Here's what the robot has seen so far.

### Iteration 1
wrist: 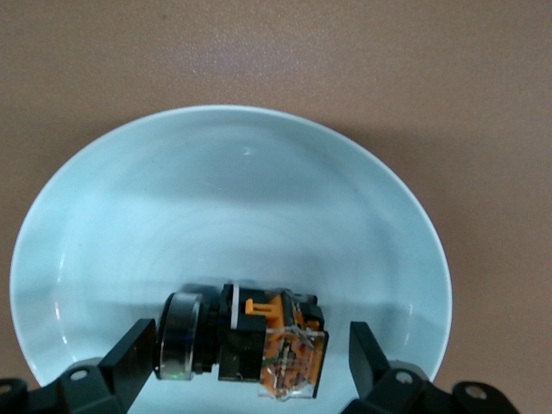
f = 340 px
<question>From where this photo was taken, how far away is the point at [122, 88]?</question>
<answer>Approx. 0.130 metres.</answer>
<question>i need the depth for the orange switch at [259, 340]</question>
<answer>Approx. 0.129 metres.</answer>
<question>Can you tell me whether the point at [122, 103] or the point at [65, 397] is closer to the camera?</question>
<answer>The point at [65, 397].</answer>

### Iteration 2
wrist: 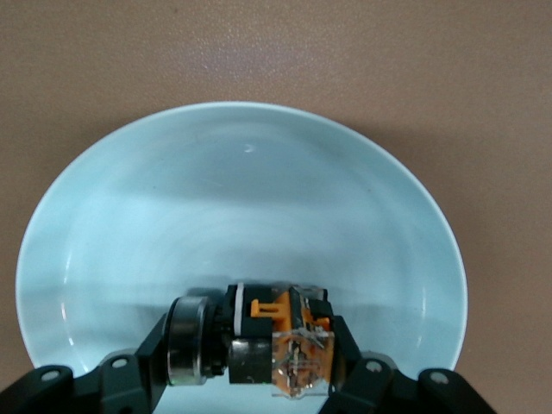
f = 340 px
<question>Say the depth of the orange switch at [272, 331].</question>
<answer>Approx. 0.127 metres.</answer>
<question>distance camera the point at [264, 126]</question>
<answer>Approx. 0.122 metres.</answer>
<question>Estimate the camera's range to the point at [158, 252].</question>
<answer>Approx. 0.146 metres.</answer>

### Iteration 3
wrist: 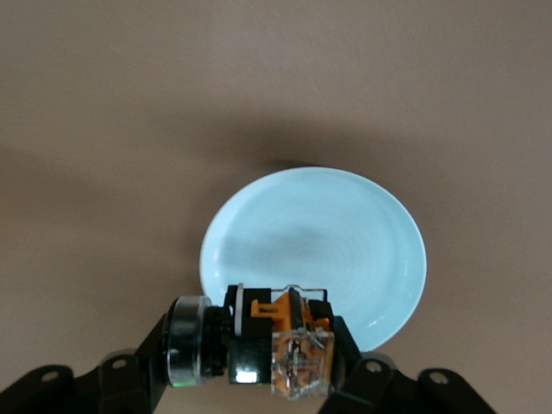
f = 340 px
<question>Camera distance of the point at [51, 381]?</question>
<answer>Approx. 0.098 metres.</answer>
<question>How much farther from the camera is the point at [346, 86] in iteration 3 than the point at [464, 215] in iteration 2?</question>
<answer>0.095 metres.</answer>
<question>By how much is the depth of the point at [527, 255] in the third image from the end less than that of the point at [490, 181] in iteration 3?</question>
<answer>0.104 metres.</answer>
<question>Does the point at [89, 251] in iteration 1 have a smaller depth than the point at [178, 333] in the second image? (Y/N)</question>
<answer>N.</answer>
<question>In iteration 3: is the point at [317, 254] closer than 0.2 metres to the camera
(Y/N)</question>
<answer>N.</answer>
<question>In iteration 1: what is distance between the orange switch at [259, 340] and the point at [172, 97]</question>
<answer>Approx. 0.101 metres.</answer>
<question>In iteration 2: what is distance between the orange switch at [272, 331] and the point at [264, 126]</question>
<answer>Approx. 0.077 metres.</answer>
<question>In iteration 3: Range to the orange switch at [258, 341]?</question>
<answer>Approx. 0.123 metres.</answer>
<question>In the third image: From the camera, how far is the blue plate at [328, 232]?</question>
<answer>Approx. 0.274 metres.</answer>
